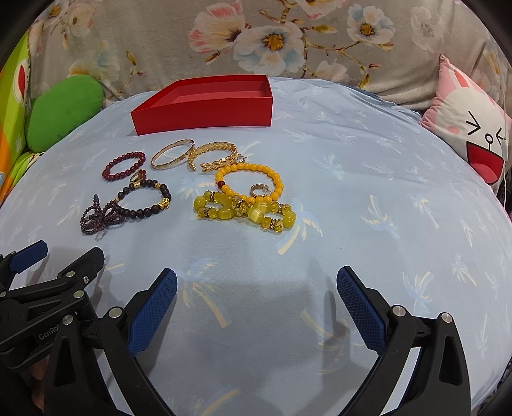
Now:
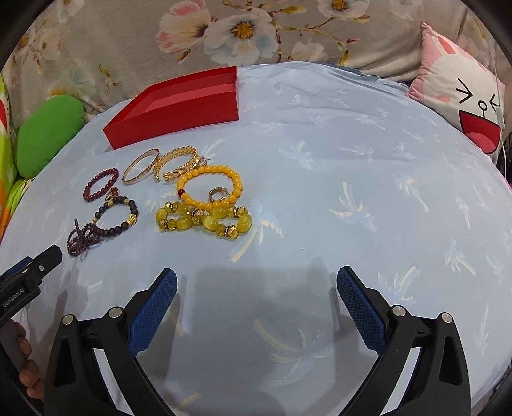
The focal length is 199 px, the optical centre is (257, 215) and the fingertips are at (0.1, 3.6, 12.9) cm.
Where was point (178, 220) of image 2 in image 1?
[220, 209]
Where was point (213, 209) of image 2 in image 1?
[258, 203]
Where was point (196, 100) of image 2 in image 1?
[231, 100]
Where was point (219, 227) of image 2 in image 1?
[265, 220]
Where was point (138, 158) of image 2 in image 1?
[169, 145]
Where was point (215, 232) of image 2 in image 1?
[260, 225]
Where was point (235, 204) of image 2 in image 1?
[277, 202]
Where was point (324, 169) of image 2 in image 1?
[353, 181]
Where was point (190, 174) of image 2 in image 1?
[229, 168]
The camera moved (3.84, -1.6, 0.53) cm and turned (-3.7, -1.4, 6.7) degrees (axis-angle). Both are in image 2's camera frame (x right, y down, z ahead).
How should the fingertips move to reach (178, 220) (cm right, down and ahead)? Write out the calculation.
Match in image 1: (220, 209)
Lens distortion: too large to triangulate
Depth by eye ≈ 15.7 cm
Right of the camera ≈ -6.6 cm
Down from the camera ≈ 0.4 cm
Offset = (right, down, depth) − fingertips = (-6.6, 0.4, 15.7) − (0.1, 3.6, 12.9) = (-6.7, -3.2, 2.8) cm
Would the fingertips close on that exact spot? no
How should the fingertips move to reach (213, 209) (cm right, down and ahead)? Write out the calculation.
Match in image 1: (258, 203)
Lens distortion: small
Corrected for the turn = (258, 203) rotated by (3.7, 1.4, -6.7) degrees = (261, 190)
Shift in x = 261 − 213 = 48 px
Pixels from centre = 261 − 257 = 4 px
Depth = (focal length × move right − pixels from centre × move ahead) ÷ shift = (199 × 3.84 − 4 × 0.53) ÷ 48 = (764.16 − 2.12) ÷ 48 = 762.04 ÷ 48 = 15.9 cm
Right of the camera = (x − centre x) × depth ÷ focal length = (213 − 257) × 15.9 ÷ 199 = -3.5 cm
Down from the camera = (y − centre y) × depth ÷ focal length = (209 − 215) × 15.9 ÷ 199 = -0.5 cm
Offset = (right, down, depth) − fingertips = (-3.5, -0.5, 15.9) − (0.1, 3.6, 12.9) = (-3.6, -4.1, 3.0) cm
Would the fingertips close on that exact spot? no
